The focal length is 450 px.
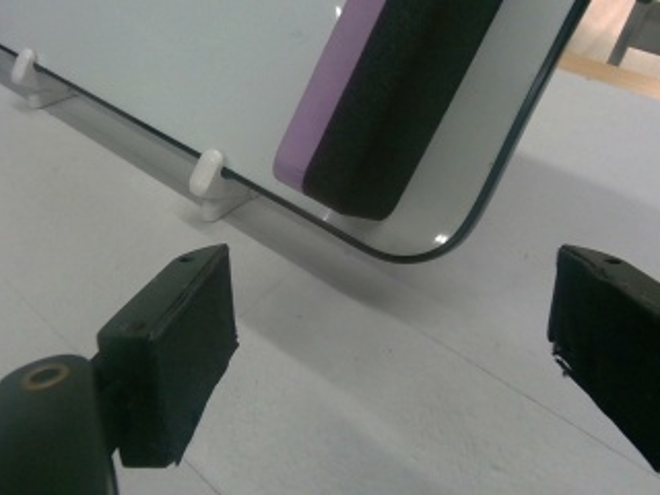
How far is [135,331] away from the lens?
6.7 centimetres

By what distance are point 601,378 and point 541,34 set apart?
12.3 cm

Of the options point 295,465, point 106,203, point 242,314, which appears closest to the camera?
point 295,465

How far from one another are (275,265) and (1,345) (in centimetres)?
11.1

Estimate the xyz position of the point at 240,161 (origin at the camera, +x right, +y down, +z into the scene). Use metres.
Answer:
(-0.041, -0.040, 0.209)

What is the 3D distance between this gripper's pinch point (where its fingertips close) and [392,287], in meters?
0.092

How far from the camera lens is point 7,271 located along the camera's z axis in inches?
8.10

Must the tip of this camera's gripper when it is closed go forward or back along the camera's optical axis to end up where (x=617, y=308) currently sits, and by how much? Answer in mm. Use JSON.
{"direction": "back", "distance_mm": 35}

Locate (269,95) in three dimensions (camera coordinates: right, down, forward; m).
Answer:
(-0.027, -0.068, 0.202)

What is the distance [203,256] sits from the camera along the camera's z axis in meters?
0.093

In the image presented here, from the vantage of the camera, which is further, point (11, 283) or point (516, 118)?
point (11, 283)

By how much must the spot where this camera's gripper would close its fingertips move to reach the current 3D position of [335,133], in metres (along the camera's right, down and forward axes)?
(-0.013, -0.040, 0.021)

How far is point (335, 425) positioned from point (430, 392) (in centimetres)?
3.8

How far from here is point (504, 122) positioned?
156mm

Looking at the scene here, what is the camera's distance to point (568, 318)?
9.1 centimetres

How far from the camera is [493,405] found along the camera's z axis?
0.164 meters

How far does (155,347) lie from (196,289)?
0.055ft

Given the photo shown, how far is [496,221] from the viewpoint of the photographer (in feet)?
0.768

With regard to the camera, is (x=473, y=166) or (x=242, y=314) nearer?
(x=473, y=166)

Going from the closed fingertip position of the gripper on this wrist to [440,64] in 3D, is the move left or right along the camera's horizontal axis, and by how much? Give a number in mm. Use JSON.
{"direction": "right", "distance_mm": 21}

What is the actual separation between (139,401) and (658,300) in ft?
0.277

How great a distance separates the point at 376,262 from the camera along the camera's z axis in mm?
211

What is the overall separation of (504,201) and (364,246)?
0.357 ft

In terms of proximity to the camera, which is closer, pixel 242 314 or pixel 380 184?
pixel 380 184

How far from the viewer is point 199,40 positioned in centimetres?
22.2

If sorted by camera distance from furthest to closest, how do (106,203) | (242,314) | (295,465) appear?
(106,203) > (242,314) > (295,465)

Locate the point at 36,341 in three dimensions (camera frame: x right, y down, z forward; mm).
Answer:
(-116, 37, 182)
